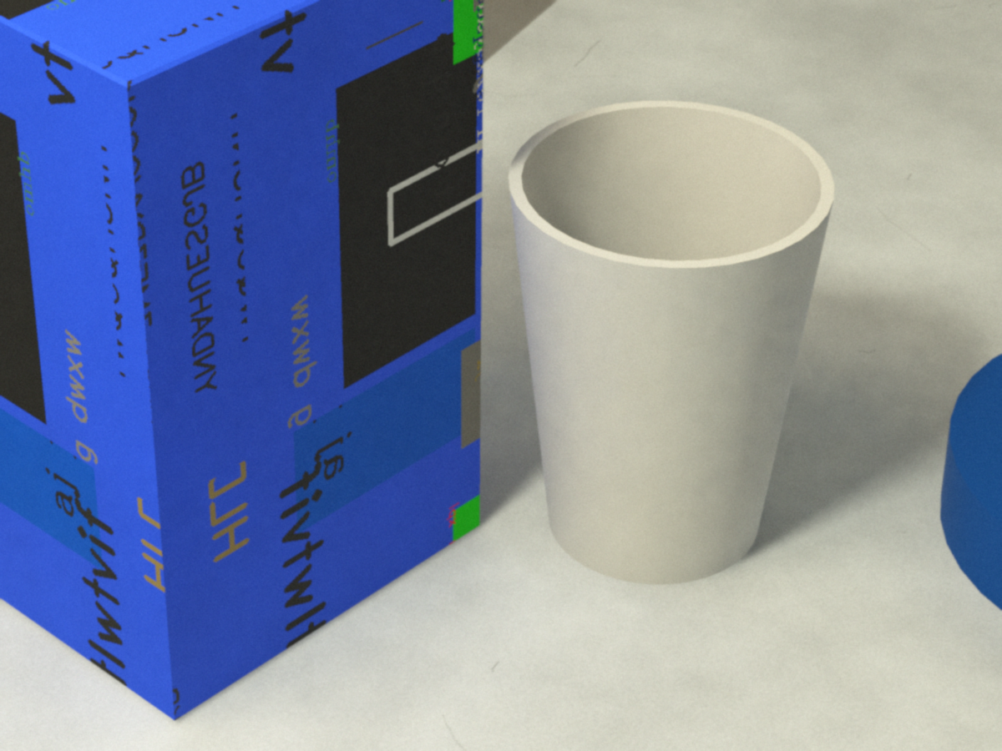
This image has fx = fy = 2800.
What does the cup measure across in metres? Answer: 0.065 m.
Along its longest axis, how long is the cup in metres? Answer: 0.115 m.
